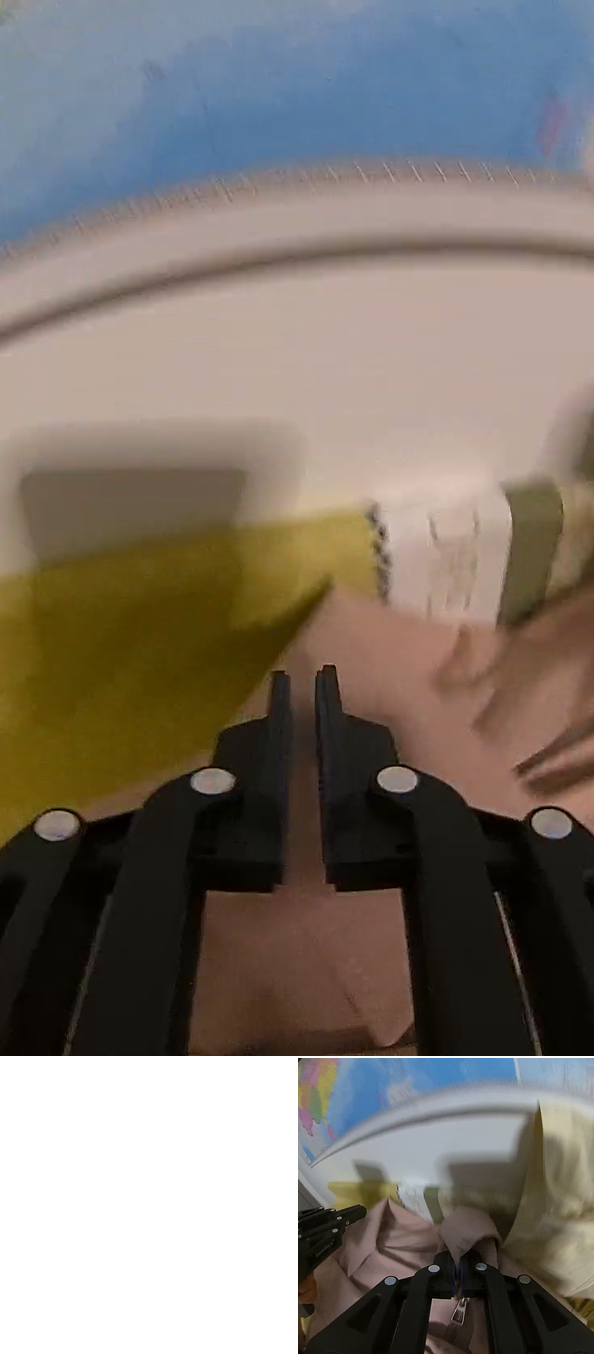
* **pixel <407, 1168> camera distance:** 19 centimetres.
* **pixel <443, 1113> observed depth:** 11 centimetres.
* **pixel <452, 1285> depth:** 7 centimetres.
